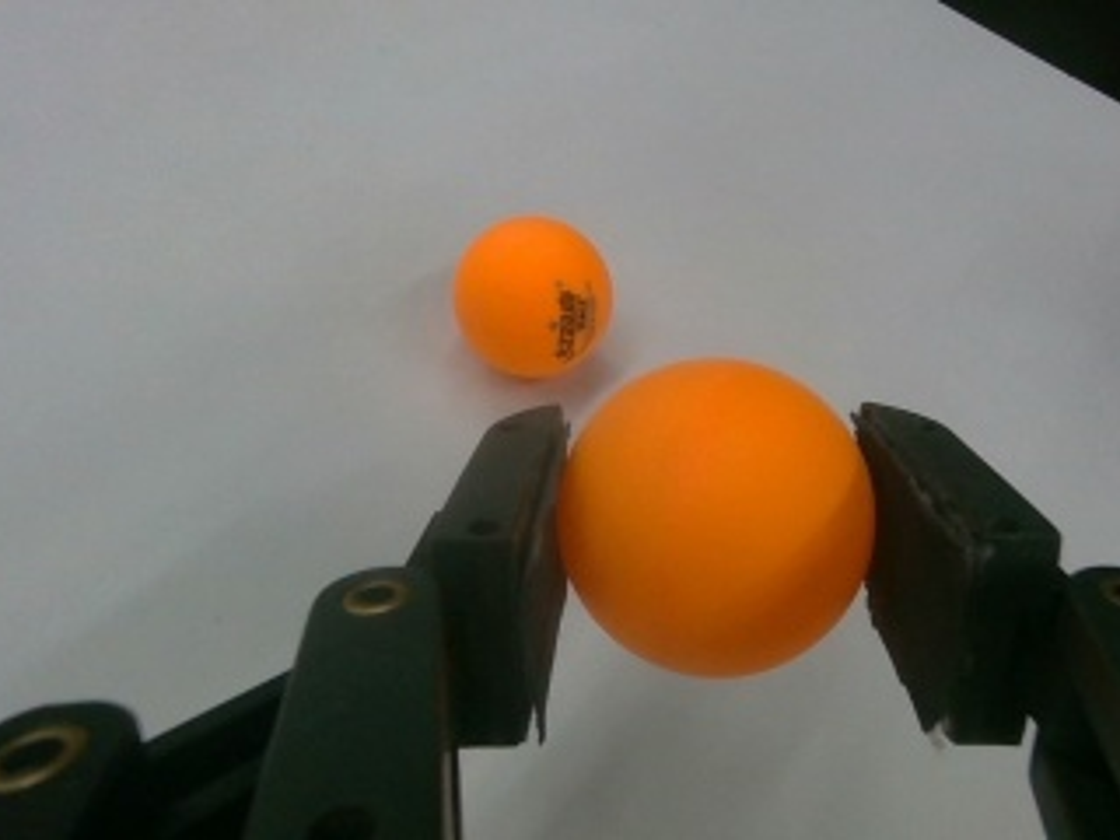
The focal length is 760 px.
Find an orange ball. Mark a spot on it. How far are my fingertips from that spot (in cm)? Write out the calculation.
Where the fingertips would meet: at (702, 470), depth ≈ 11.4 cm
Orange ball: at (719, 516), depth ≈ 7.1 cm
Ahead = object depth - fingertip depth = 7.1 - 11.4 = -4.3 cm
Right of the fingertips ≈ -0.2 cm
Down from the fingertips ≈ 0.1 cm
Straight-line distance = √(ahead² + right² + down²) = √((-4.3)² + (-0.2)² + 0.1²) = 4.3 cm
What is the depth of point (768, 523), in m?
0.072
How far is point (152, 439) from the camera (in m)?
0.174
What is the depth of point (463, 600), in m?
0.070
